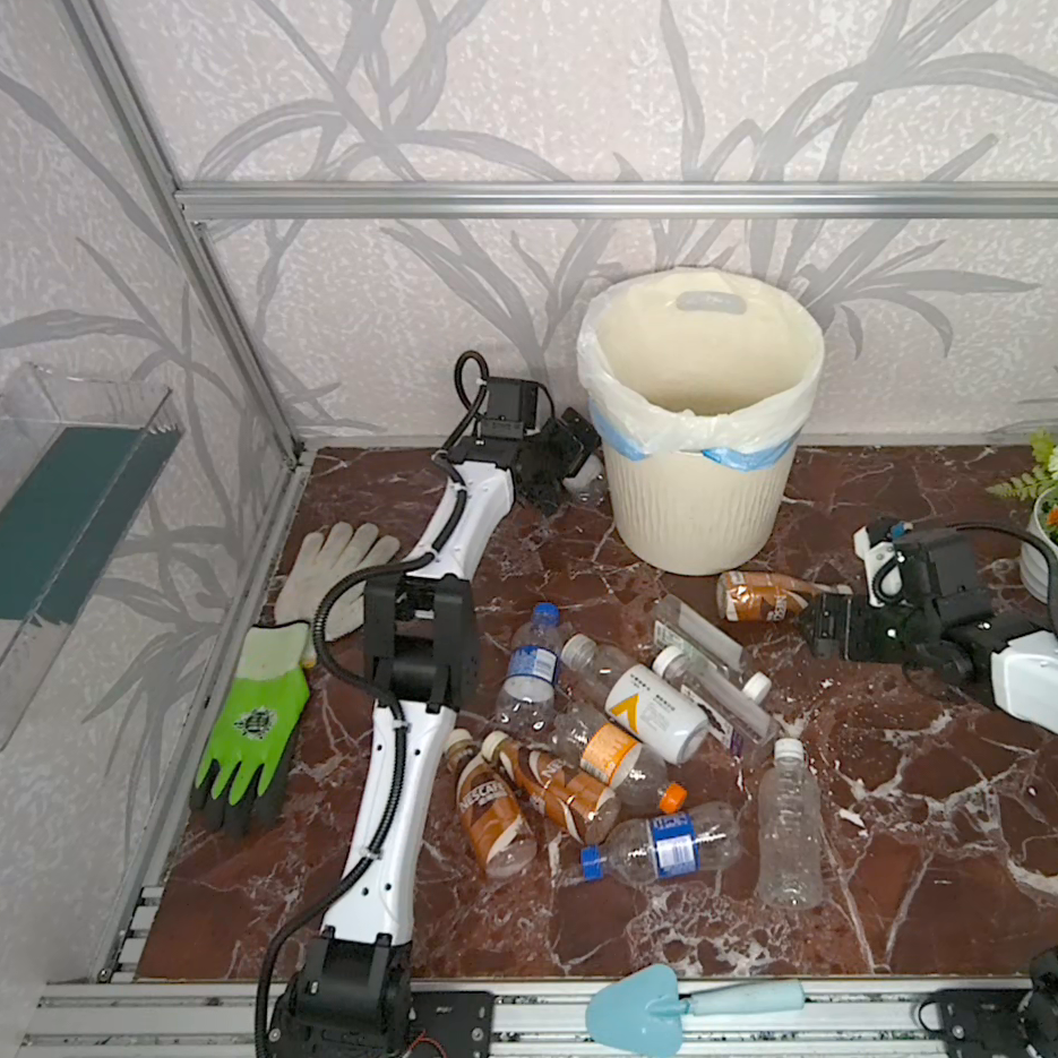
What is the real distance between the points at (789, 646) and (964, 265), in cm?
54.0
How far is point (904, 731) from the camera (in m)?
0.95
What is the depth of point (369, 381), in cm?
120.1
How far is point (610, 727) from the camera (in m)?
0.91
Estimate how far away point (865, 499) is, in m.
1.18
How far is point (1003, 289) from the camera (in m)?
1.10
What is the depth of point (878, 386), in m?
1.23
